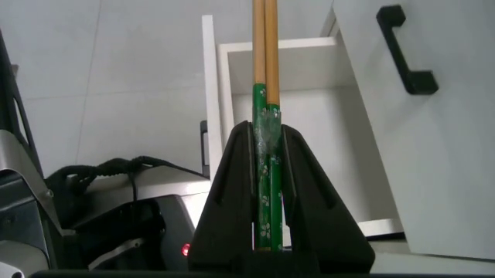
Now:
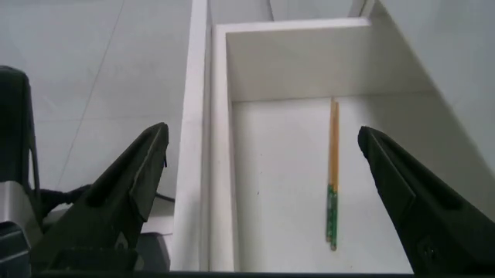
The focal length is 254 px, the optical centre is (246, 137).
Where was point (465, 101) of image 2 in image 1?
[376, 123]
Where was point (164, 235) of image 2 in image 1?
[182, 196]
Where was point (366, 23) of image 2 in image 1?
[333, 42]
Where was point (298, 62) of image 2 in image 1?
[282, 69]
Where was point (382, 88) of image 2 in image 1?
[347, 83]
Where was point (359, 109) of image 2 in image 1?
[329, 99]
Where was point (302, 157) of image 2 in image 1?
hidden
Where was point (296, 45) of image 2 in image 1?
[280, 59]
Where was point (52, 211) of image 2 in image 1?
[93, 181]
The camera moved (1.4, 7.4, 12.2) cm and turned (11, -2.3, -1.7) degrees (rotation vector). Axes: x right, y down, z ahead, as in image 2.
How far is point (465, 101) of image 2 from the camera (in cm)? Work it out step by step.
Same point in image 1: (376, 123)
Lens distortion: small
Corrected for the turn = (376, 123) rotated by (-11, 2.3, 1.7) degrees = (390, 176)
Shift in x = 390 - 465 = -75 px
Pixels from centre = 390 - 246 = 144 px
Depth = (focal length * move right - pixels from centre * move ahead) / shift = (254 * 1.4 - 144 * 12.2) / (-75) = (355.6 - 1756.8) / (-75) = -1401.2 / (-75) = 18.7 cm
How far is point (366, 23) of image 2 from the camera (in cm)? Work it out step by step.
Same point in image 1: (333, 42)
Lens distortion: small
Corrected for the turn = (333, 42) rotated by (-11, 2.3, 1.7) degrees = (342, 96)
Shift in y = 96 - 23 = 73 px
Pixels from centre = 96 - 137 = -41 px
Depth = (focal length * move down - pixels from centre * move ahead) / shift = (254 * 7.4 - (-41) * 12.2) / 73 = (1879.6 - (-500.2)) / 73 = 2379.8 / 73 = 32.6 cm
